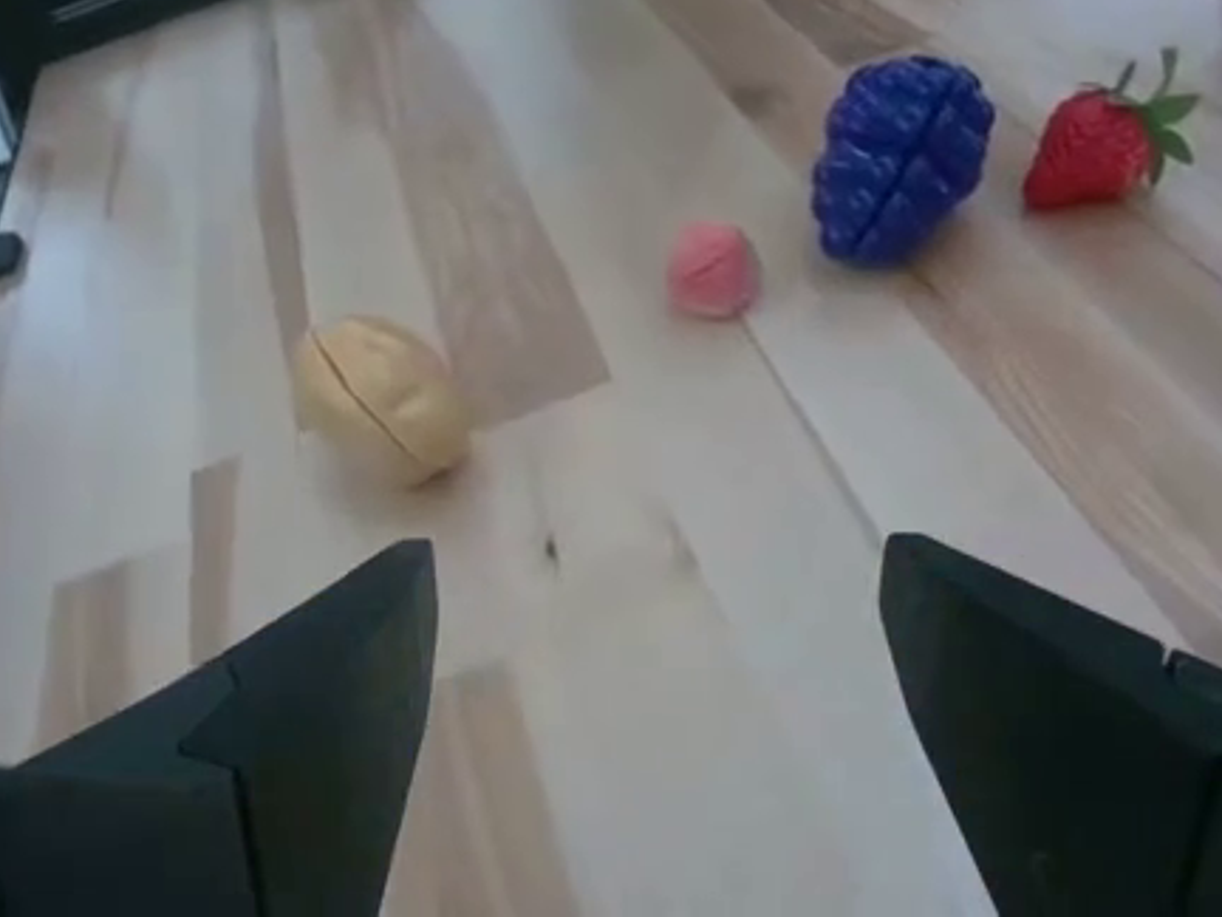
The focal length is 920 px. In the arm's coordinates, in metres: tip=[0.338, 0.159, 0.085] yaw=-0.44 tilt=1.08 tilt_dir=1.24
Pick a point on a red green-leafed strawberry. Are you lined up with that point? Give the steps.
Red green-leafed strawberry: pixel (1110, 148)
Going straight down, the gripper lands at: (726, 836)
Error right in the image ≈ 0.132 m
Error up in the image ≈ 0.176 m
Image right, in the arm's axes = (cos(yaw), sin(yaw)) = (cos(-0.44), sin(-0.44)) = (0.905, -0.426)
Image up, in the arm's axes = (-sin(yaw), cos(yaw)) = (0.426, 0.905)
Move = error right × image right + error up × image up = 0.132 × (0.905, -0.426) + 0.176 × (0.426, 0.905) = (0.194, 0.103) m
New position = tip + move = (0.338, 0.159) + (0.194, 0.103) = (0.532, 0.262) m
Distance to move = √(0.194² + 0.103²) = 0.220 m
Lined up (within 0.02 m)? 0.220 ≥ 0.02, so no
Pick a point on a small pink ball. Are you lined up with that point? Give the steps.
Small pink ball: pixel (714, 267)
Going straight down, the gripper lands at: (726, 836)
Error right in the image ≈ 0.014 m
Error up in the image ≈ 0.156 m
Image right, in the arm's axes = (cos(yaw), sin(yaw)) = (cos(-0.44), sin(-0.44)) = (0.905, -0.426)
Image up, in the arm's axes = (-sin(yaw), cos(yaw)) = (0.426, 0.905)
Move = error right × image right + error up × image up = 0.014 × (0.905, -0.426) + 0.156 × (0.426, 0.905) = (0.079, 0.135) m
New position = tip + move = (0.338, 0.159) + (0.079, 0.135) = (0.417, 0.294) m
Distance to move = √(0.079² + 0.135²) = 0.156 m
Lined up (within 0.02 m)? 0.156 ≥ 0.02, so no
